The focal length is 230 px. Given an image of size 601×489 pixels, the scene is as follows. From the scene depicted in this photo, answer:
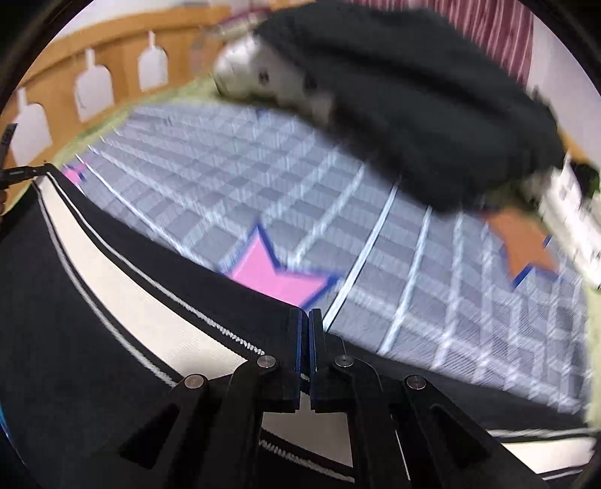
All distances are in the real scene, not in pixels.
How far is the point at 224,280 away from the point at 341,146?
9.70 inches

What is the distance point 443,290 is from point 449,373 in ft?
0.237

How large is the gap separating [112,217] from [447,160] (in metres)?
0.370

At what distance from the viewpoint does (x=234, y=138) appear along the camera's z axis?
30.3 cm

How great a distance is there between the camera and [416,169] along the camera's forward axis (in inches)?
8.06

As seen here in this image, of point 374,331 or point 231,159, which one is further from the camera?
point 231,159

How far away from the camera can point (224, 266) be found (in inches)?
6.73

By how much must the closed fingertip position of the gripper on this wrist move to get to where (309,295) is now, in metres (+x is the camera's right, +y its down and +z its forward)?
(0.003, -0.009, 0.033)

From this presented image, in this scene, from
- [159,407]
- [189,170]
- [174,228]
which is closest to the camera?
[159,407]

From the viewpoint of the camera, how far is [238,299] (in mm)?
141

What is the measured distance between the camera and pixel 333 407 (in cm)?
6.5

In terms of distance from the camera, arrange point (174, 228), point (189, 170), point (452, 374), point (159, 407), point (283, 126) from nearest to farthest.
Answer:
point (159, 407) → point (452, 374) → point (174, 228) → point (189, 170) → point (283, 126)

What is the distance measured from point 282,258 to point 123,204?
21.4cm

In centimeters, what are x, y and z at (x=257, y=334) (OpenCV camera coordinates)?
(-2.7, 4.4, 12.4)

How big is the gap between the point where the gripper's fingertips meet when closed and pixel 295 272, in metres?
0.050

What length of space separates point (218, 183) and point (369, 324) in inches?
8.21

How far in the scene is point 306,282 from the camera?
168 mm

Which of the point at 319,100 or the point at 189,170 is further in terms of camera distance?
the point at 319,100

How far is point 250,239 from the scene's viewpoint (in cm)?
18.9

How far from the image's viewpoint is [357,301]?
162 mm

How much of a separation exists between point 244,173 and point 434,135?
0.218 metres

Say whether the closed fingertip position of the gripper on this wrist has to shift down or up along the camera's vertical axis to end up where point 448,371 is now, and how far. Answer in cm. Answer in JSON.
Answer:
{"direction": "down", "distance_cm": 4.8}

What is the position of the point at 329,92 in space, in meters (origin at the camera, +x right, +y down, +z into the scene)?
(0.030, -0.200, 0.231)

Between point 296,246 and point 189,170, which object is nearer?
point 296,246

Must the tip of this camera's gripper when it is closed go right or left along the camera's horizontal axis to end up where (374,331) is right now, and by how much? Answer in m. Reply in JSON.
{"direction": "right", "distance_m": 0.047}

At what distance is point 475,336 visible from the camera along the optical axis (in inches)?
5.77

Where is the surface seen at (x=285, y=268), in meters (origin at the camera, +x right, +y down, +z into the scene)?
(-0.014, 0.009, 0.175)
